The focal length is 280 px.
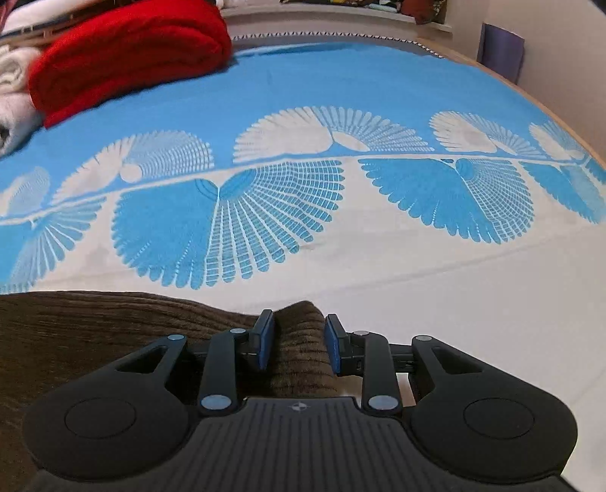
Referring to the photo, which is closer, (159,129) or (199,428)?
(199,428)

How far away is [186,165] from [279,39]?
0.830 meters

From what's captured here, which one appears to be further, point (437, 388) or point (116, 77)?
point (116, 77)

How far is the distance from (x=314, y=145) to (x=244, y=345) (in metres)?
0.270

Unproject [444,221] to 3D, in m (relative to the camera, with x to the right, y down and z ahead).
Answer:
(0.131, -0.030, 0.236)

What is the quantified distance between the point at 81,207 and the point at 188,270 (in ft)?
0.647

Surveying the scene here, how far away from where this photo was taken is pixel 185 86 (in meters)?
0.503

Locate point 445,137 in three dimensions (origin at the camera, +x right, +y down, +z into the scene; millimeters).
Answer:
(203, -165, 338)

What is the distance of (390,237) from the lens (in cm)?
22.4

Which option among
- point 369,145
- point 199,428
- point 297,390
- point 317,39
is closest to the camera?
point 199,428

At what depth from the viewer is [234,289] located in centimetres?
19.5

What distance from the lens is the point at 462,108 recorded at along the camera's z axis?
1.380 ft

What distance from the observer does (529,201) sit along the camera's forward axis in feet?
0.845

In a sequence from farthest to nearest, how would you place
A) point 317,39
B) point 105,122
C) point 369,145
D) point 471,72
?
point 317,39
point 471,72
point 105,122
point 369,145

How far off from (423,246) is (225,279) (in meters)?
0.157

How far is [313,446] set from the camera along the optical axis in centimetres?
4.5

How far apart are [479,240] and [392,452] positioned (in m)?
0.235

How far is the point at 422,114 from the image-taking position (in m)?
0.386

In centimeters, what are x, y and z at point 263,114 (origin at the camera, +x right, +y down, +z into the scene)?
(-5.5, -20.2, 37.3)

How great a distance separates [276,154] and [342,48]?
2.146 feet

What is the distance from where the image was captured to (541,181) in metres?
0.285

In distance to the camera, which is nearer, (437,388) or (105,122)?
(437,388)

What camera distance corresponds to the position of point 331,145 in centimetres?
31.3
